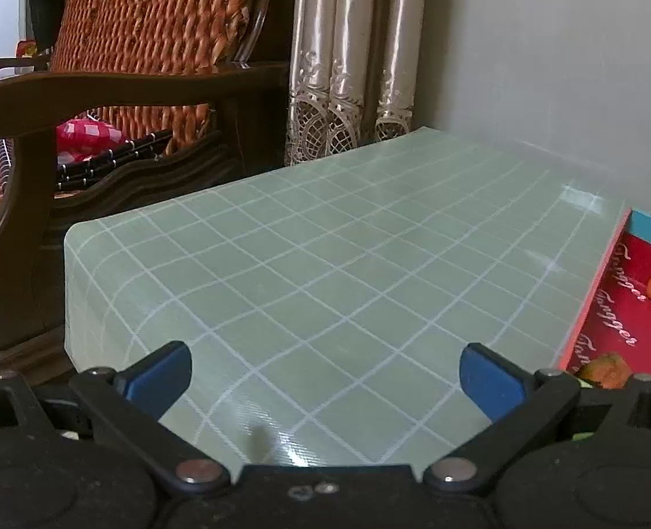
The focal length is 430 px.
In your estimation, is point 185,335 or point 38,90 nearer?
point 185,335

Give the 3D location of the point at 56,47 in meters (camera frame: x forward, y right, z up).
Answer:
(1.497, -1.222, 0.959)

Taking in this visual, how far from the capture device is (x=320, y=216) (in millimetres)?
355

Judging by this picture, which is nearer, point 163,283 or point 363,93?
point 163,283

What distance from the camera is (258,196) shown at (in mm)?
377

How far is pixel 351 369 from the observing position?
21.3cm

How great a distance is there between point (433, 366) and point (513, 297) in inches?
3.77

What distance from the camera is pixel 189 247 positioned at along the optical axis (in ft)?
0.973

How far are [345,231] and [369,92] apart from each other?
37.1 cm

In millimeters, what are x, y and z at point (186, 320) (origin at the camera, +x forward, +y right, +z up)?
(229, -76, -31)

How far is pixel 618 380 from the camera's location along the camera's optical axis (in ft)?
0.557

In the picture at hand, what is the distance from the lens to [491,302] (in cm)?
26.8

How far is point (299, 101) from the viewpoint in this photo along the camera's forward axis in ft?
2.161

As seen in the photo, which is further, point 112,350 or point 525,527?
point 112,350

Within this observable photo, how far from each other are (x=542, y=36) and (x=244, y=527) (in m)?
0.653

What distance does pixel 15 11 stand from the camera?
157.8 cm

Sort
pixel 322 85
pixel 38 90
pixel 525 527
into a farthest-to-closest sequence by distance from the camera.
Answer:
pixel 322 85 > pixel 38 90 > pixel 525 527

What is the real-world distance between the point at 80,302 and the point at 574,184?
56.4cm

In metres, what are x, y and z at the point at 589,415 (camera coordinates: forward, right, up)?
(0.080, 0.059, -0.035)

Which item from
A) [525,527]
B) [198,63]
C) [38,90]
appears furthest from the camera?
[198,63]

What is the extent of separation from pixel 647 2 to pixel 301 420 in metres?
0.617

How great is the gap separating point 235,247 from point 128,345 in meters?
0.105

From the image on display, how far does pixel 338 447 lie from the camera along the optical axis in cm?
17.1
